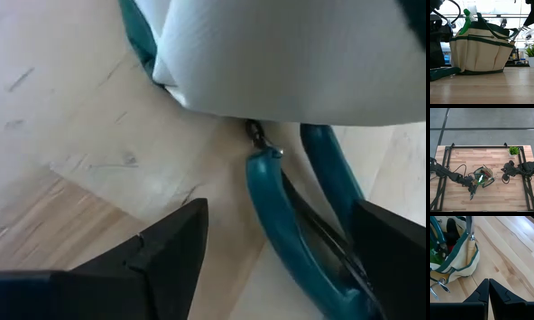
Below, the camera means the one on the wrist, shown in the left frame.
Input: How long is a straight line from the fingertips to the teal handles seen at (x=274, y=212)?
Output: Looks like 0.3 cm.
